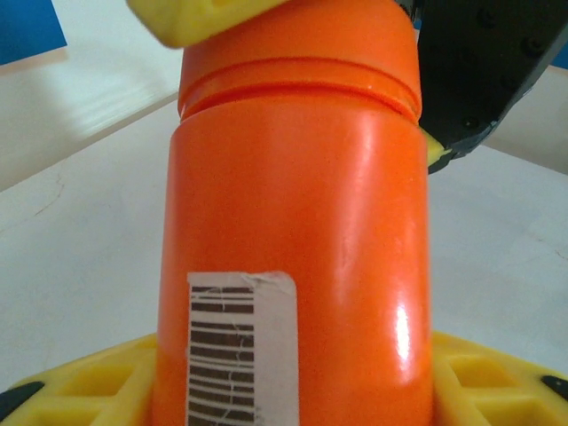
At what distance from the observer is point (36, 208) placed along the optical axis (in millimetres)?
412

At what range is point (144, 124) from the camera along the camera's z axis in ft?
1.799

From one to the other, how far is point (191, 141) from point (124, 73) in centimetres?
55.5

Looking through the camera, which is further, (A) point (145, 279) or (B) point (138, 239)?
(B) point (138, 239)

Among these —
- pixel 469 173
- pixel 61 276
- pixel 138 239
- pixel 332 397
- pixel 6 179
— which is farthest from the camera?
pixel 469 173

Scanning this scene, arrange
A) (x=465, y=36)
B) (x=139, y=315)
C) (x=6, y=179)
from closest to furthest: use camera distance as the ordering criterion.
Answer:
1. (x=465, y=36)
2. (x=139, y=315)
3. (x=6, y=179)

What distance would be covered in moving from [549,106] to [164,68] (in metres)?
0.633

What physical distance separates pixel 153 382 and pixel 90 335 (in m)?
0.300

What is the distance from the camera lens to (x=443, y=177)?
1.674 feet

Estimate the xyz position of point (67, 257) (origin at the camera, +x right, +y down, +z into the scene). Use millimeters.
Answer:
(-230, 48, 367)

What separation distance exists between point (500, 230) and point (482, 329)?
6.25 inches

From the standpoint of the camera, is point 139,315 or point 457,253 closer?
point 139,315

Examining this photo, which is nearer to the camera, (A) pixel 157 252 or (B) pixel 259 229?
(B) pixel 259 229

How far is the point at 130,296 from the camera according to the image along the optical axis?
1.120 feet

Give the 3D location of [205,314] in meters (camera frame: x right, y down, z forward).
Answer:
(-0.013, 0.016, 0.055)

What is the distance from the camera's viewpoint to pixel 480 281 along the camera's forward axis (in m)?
0.384

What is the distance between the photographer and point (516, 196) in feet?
1.614

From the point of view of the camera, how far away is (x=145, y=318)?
0.327m

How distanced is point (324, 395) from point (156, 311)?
1.039ft

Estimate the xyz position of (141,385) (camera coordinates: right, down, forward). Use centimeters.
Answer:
(-2.6, 3.1, 6.2)

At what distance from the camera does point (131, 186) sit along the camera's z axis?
0.450 m

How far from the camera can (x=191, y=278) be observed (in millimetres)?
57

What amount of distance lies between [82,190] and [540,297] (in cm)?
55.1
